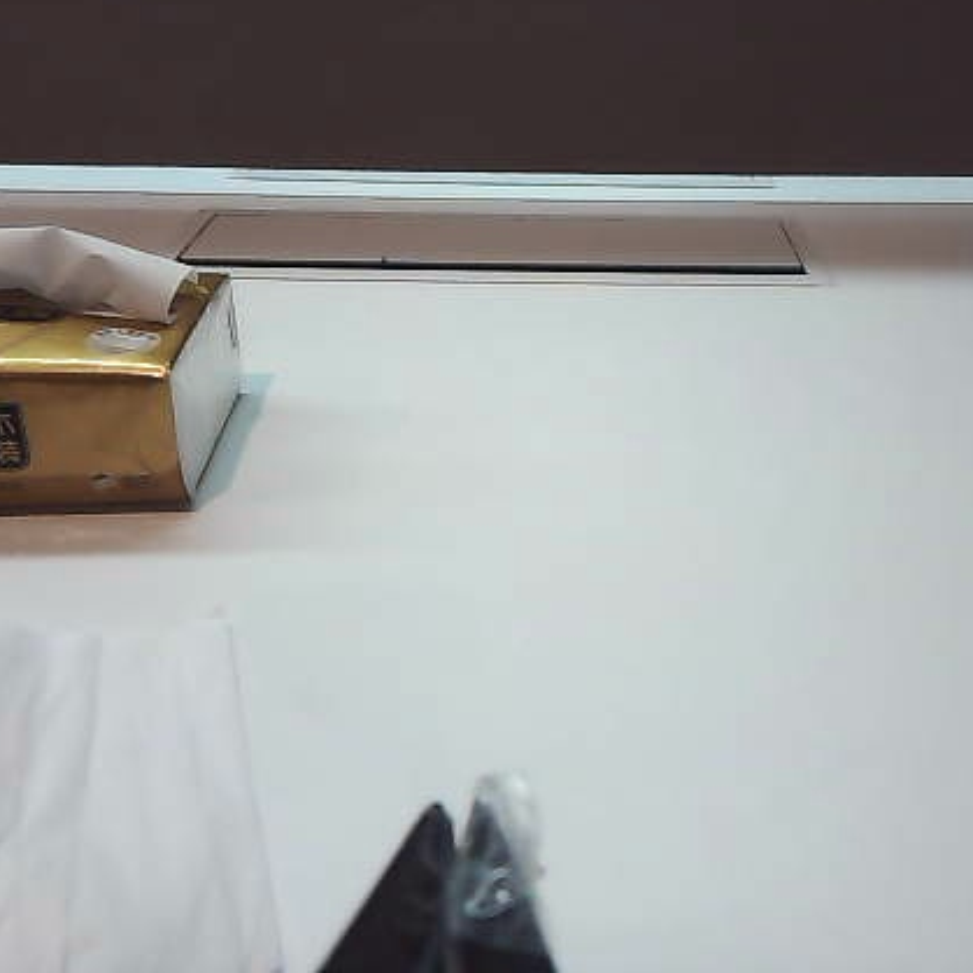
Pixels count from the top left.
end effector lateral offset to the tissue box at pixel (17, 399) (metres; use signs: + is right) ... -0.191
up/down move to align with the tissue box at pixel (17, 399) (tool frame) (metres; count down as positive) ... 0.113
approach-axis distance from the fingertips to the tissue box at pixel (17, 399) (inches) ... 10.2
